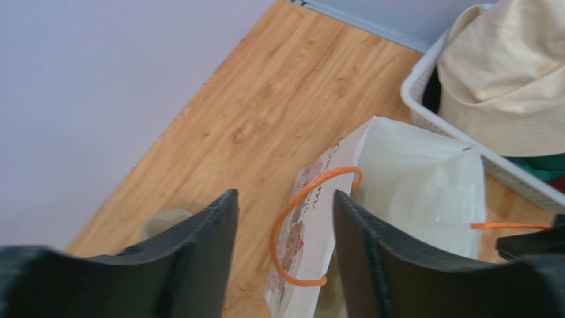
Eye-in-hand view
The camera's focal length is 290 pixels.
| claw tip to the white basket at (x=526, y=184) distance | 450 millimetres |
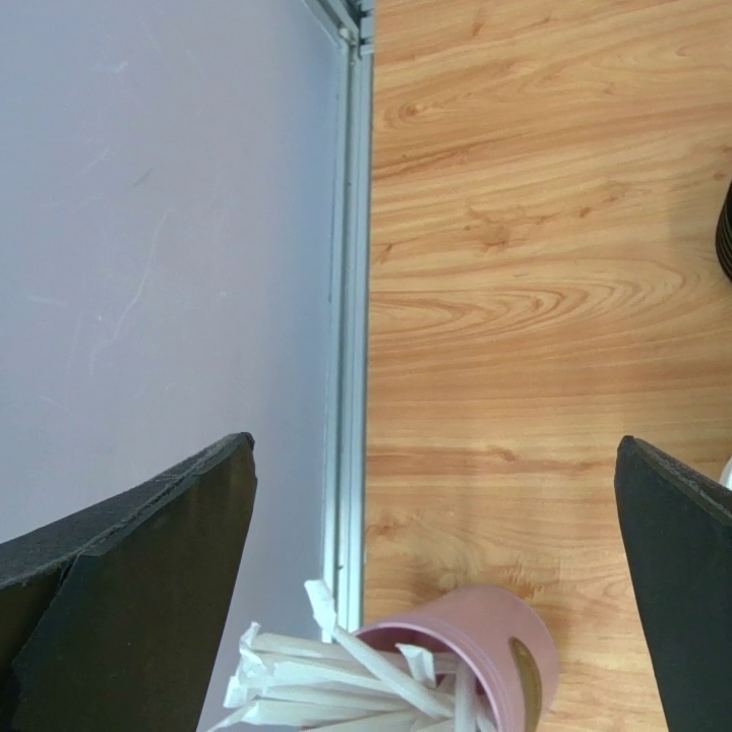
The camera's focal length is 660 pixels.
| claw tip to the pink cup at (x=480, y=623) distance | 250 millimetres |
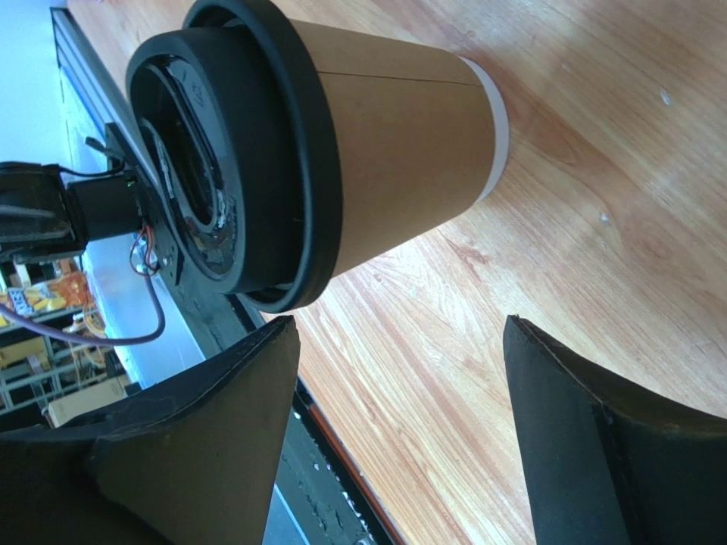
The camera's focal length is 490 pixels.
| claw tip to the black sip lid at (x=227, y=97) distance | 79 millimetres |
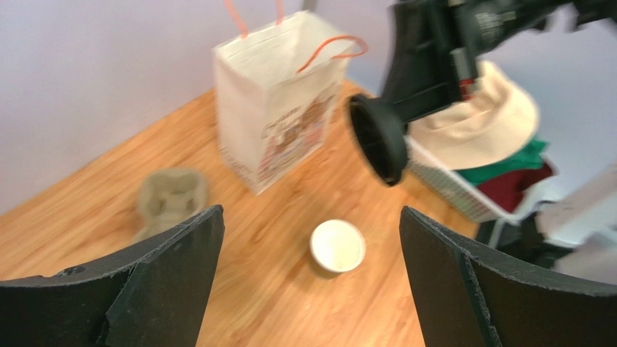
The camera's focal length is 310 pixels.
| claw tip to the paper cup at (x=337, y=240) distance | 409 millimetres |
